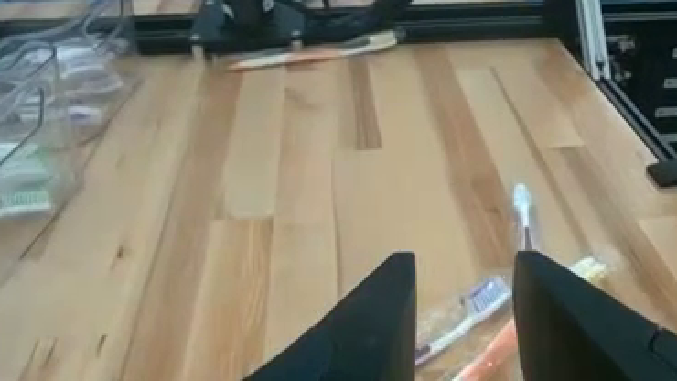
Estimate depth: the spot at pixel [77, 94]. about 22.8 inches
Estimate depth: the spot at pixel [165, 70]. about 25.5 inches
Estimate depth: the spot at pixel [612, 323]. about 2.8 inches
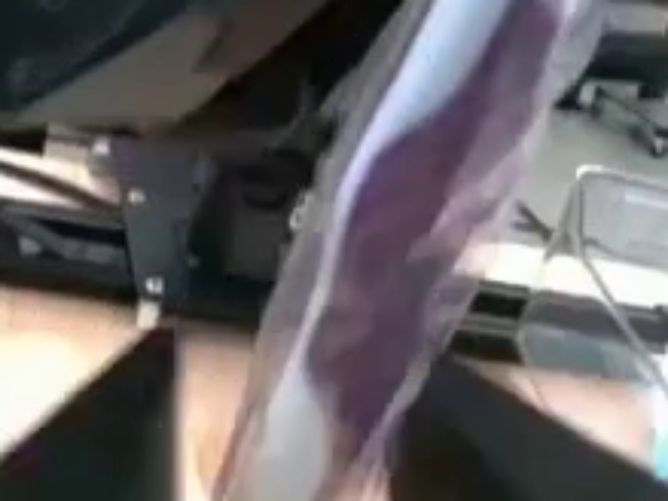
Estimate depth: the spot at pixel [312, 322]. about 3.0 inches
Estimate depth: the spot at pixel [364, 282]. about 2.9 inches
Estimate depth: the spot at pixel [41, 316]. about 19.9 inches
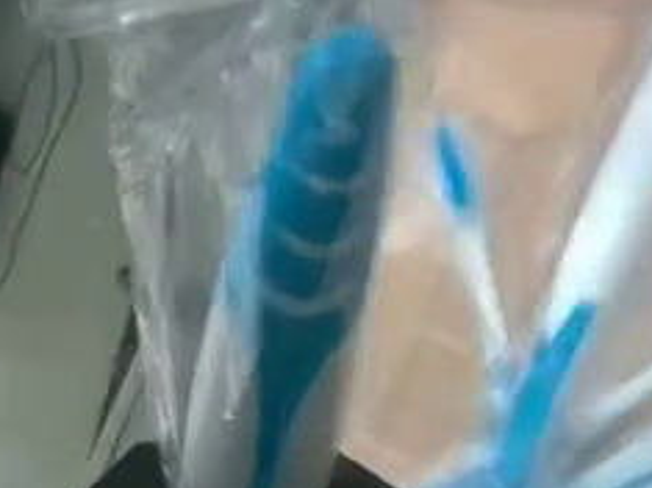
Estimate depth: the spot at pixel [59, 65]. about 101.8 inches
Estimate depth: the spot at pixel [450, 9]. about 12.4 inches
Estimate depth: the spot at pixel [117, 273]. about 83.7 inches
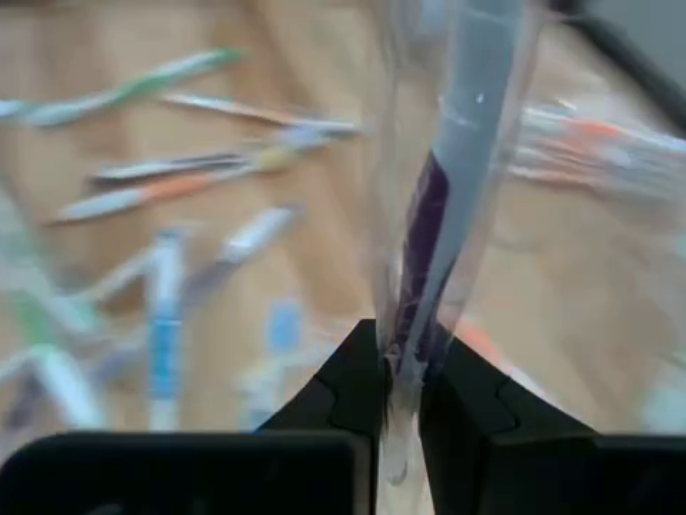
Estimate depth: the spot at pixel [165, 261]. about 12.1 inches
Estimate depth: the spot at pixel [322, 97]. about 17.2 inches
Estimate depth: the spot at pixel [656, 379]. about 12.0 inches
